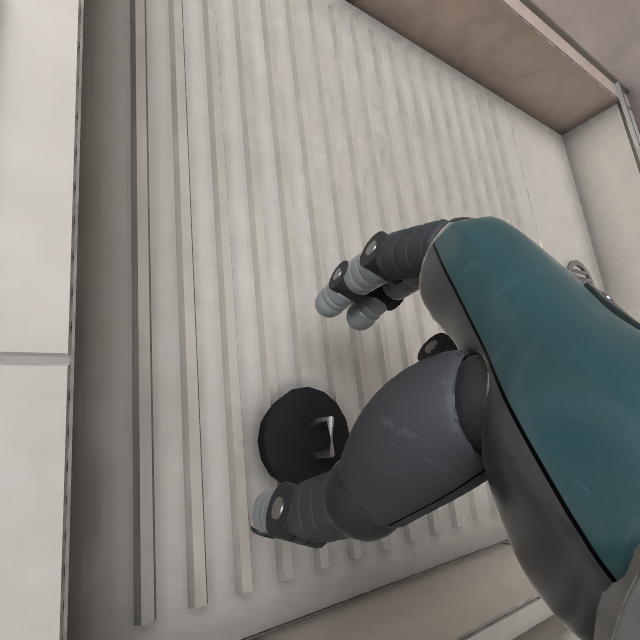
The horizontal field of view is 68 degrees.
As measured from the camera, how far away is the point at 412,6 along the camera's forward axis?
0.41 m

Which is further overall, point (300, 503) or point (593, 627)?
point (300, 503)

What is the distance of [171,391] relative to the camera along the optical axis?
21.8cm

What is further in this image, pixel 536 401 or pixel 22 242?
pixel 22 242

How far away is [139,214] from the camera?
22.8cm

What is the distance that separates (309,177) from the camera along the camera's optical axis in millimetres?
307

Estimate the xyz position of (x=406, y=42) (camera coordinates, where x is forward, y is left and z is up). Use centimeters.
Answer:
(43.9, -8.1, 26.0)

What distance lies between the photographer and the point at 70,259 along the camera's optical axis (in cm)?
13.7

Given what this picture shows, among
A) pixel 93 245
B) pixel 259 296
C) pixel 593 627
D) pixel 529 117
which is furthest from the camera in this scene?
pixel 529 117

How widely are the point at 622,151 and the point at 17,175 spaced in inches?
25.13

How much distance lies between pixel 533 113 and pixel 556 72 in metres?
0.07

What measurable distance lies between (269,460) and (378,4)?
1.286 feet

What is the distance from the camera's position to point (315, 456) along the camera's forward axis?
0.765ft

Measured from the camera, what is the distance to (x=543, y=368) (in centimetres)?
8.1

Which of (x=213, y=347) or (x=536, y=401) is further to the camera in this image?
(x=213, y=347)

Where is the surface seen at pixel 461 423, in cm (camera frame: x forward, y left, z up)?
(9.5, -2.9, -2.1)

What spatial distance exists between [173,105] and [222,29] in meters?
0.08

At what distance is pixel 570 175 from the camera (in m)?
0.60

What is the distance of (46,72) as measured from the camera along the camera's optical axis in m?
0.15

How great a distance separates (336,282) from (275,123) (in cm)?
15.6

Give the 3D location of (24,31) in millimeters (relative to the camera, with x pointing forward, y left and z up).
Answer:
(148, 93, 91)

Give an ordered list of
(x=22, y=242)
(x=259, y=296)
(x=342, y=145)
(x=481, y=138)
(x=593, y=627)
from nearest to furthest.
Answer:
(x=593, y=627)
(x=22, y=242)
(x=259, y=296)
(x=342, y=145)
(x=481, y=138)

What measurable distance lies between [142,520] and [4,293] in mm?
113
